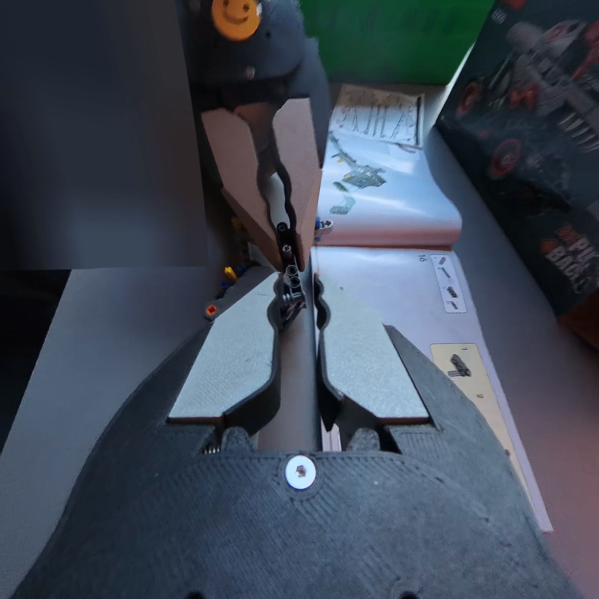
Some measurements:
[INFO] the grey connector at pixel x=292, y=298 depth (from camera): 145 mm
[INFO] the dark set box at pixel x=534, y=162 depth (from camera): 204 mm
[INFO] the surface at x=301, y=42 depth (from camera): 143 mm
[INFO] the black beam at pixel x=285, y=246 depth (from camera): 158 mm
